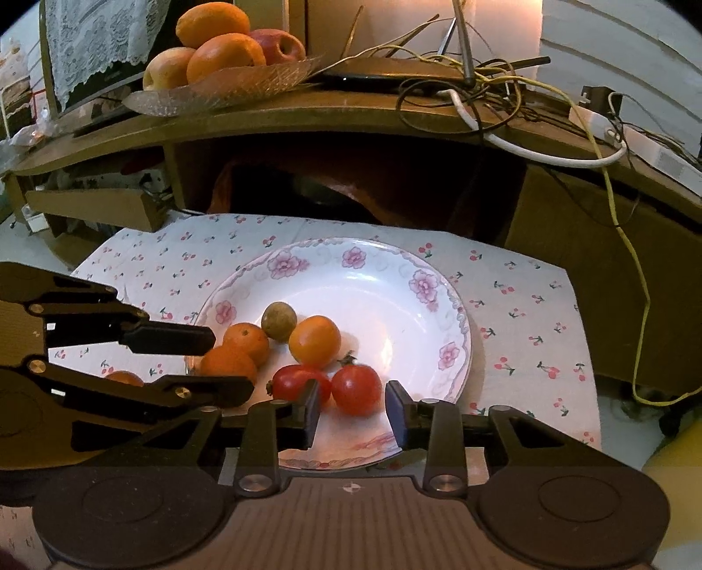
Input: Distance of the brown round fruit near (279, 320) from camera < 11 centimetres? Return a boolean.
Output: false
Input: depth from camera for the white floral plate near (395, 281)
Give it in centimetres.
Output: 24.5 centimetres
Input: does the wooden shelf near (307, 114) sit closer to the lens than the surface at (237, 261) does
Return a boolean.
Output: true
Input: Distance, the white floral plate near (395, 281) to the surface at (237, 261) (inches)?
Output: 6.3 inches
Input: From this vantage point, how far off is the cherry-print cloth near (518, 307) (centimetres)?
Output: 24.4 centimetres
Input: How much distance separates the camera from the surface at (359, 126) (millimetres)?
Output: 249 millimetres
